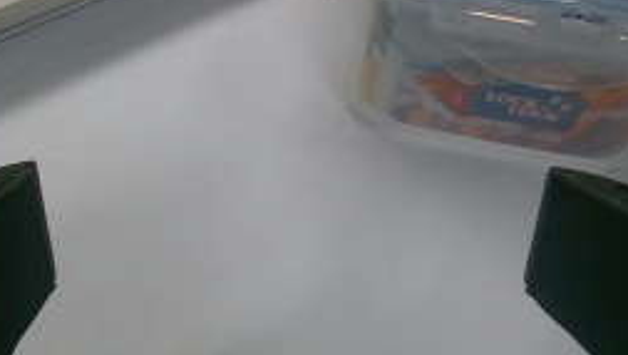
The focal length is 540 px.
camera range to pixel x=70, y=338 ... 144 mm.
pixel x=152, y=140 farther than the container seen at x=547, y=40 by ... 32 mm.
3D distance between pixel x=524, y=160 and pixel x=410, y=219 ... 57 mm.
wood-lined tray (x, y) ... Not in the image.
